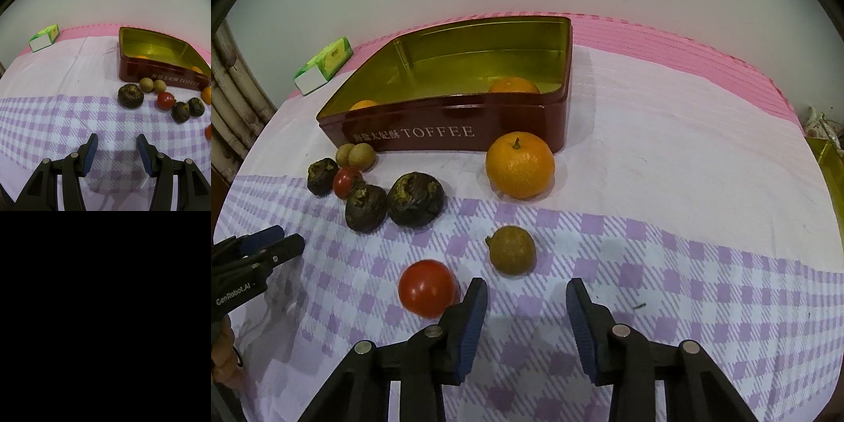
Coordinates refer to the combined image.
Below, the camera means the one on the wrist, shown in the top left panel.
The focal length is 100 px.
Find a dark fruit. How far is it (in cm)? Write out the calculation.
Position in the image: (130, 95)
Edge pixels: (122, 86), (138, 106)
Span in pixels = sqrt((138 - 122)^2 + (106 - 86)^2) = 26 px
Actual span ≈ 3.7 cm
Depth = focal length * actual span / span in pixels = 100 * 3.7 / 26 = 14.2 cm
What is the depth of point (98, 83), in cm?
16.6
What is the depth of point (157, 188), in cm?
4.3
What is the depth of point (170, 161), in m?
0.07
